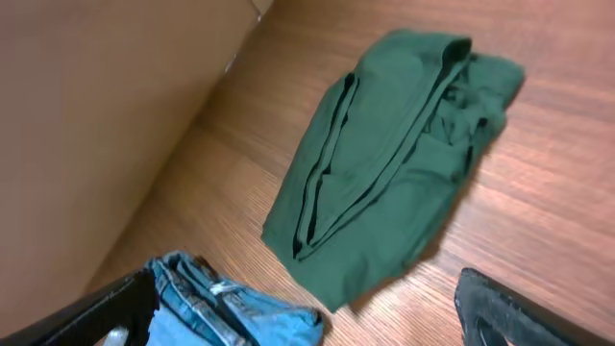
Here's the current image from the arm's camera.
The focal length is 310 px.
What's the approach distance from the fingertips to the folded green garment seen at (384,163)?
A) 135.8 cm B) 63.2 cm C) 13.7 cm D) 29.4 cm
C) 13.7 cm
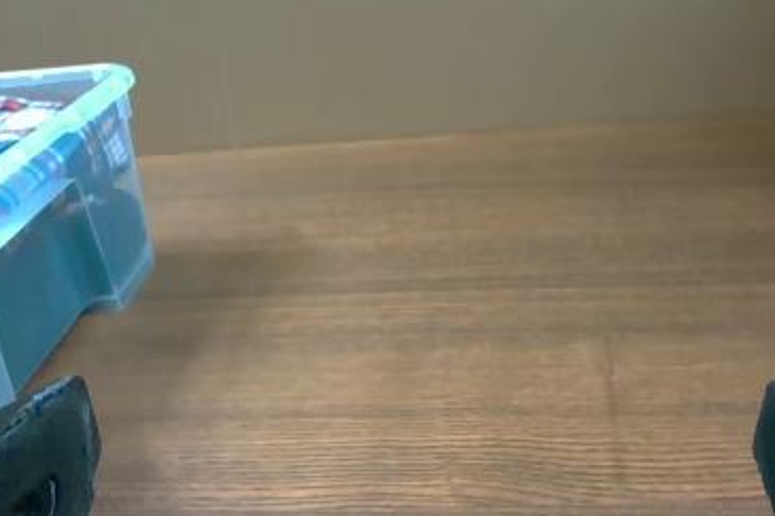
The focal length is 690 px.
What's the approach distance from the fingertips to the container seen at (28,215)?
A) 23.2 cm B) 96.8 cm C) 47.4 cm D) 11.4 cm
A) 23.2 cm
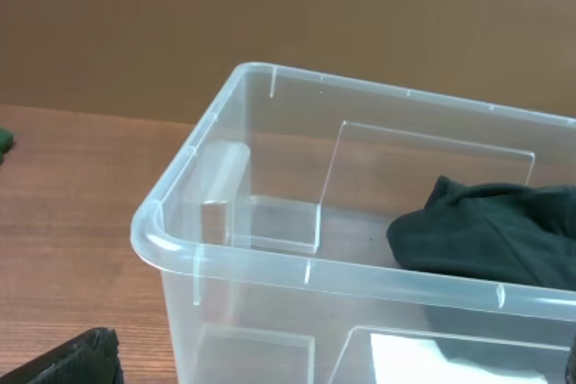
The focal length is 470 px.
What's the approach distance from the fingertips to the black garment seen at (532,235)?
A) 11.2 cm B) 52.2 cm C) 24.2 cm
C) 24.2 cm
